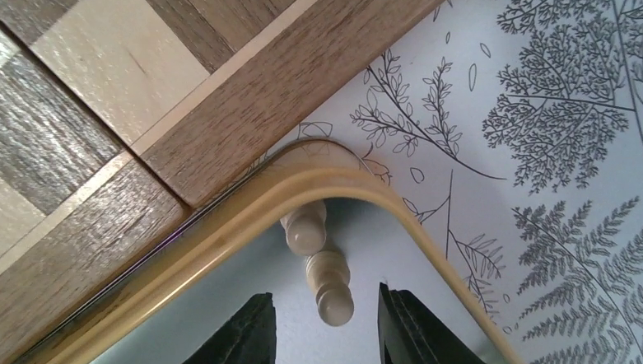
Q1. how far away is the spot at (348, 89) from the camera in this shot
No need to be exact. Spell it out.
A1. twelve centimetres

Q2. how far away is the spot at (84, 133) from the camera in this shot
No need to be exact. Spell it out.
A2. nine centimetres

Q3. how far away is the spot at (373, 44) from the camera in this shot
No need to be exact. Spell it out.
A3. nine centimetres

